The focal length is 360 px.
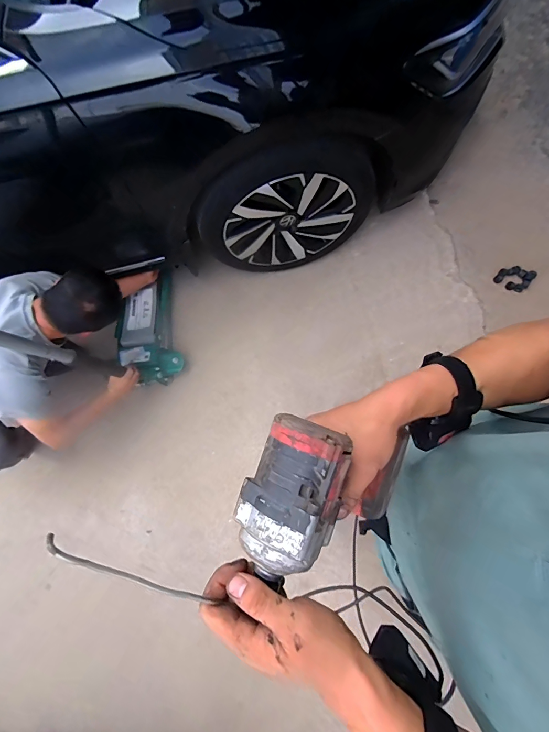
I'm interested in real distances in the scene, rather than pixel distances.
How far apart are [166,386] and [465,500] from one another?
1.221 meters

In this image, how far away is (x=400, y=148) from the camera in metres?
1.051

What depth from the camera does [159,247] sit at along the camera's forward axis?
4.616 ft

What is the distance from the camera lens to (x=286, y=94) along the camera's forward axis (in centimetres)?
107.3

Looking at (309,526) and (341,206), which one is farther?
(341,206)

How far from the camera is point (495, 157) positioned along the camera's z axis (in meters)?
1.500

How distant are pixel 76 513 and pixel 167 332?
76.0cm

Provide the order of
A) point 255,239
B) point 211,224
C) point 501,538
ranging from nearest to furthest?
1. point 501,538
2. point 211,224
3. point 255,239

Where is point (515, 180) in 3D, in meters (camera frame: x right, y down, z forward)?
(0.985, -0.762, 1.486)

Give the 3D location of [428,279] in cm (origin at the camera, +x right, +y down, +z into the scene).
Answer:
(61.3, -35.1, 145.4)

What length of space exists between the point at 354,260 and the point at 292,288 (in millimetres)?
288

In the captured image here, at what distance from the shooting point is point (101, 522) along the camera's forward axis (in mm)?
1344

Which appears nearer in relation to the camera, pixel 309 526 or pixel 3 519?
pixel 309 526

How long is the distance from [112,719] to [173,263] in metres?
1.604

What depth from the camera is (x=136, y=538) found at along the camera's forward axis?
1323mm

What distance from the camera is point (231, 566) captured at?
301 millimetres

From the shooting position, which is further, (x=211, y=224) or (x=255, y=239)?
(x=255, y=239)

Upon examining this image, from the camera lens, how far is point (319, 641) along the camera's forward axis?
0.260 meters

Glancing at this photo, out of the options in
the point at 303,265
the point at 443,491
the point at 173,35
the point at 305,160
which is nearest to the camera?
the point at 443,491

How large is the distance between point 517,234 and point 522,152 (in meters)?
0.374

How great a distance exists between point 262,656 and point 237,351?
1269 mm

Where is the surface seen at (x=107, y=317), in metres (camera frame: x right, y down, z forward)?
(-0.477, -0.138, 1.010)

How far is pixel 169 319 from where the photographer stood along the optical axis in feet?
4.758
